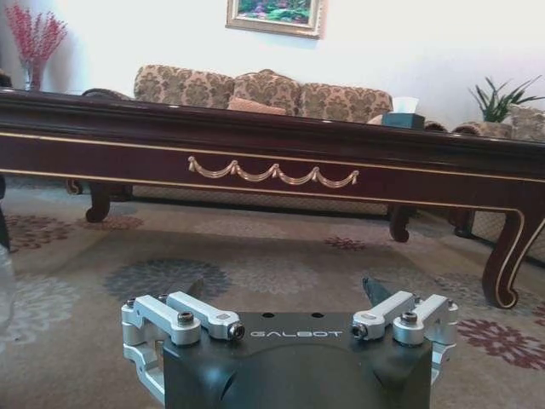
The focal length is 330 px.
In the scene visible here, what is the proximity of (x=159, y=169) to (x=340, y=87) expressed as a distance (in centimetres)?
220.0

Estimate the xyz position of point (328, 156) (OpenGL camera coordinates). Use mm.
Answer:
(160, 136, -894)

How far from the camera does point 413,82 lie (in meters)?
2.955

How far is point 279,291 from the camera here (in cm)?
101.6

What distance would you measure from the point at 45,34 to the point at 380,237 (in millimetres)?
2933

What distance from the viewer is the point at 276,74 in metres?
2.727

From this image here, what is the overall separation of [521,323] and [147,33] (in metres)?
3.061

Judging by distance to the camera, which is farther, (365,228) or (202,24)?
(202,24)

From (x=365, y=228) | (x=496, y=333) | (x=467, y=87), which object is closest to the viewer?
(x=496, y=333)

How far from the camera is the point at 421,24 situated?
2.868 metres

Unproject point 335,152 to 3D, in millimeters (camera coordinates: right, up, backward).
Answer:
(181, 144, -892)

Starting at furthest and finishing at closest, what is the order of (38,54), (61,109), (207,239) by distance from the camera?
(38,54)
(207,239)
(61,109)

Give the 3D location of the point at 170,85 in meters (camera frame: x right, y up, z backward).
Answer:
(-0.747, 0.929, -2.541)

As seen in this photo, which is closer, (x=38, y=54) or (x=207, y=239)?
(x=207, y=239)

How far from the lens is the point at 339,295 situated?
103.2cm

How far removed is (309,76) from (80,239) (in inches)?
90.97

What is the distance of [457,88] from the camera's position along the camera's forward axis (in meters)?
2.987

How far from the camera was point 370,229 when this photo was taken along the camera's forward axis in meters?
1.946

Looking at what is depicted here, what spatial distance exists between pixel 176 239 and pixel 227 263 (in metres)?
0.328

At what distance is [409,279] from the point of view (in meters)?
1.215

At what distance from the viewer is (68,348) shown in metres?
0.670

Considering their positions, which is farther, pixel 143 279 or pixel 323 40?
pixel 323 40

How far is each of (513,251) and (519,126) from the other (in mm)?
1127
